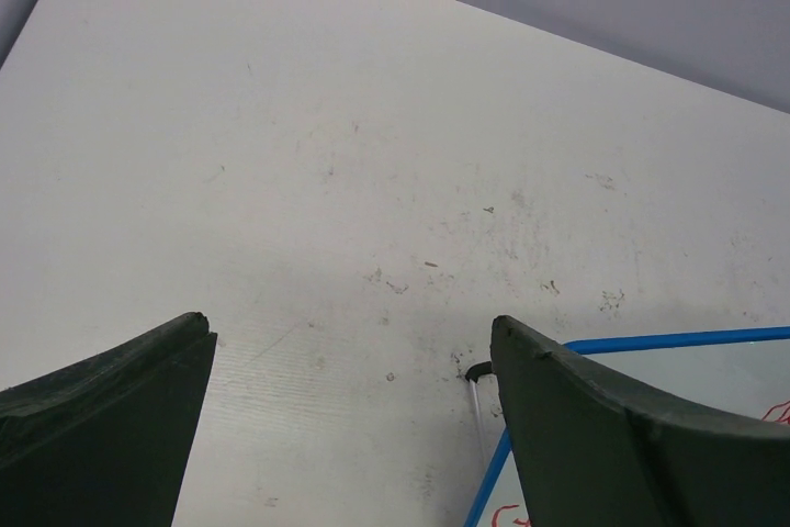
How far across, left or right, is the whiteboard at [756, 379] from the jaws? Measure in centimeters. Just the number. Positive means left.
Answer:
-23.5
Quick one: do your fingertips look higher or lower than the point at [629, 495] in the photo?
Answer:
higher
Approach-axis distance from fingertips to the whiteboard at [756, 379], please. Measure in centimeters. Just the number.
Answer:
4.6
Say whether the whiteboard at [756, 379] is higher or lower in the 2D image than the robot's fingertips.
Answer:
lower
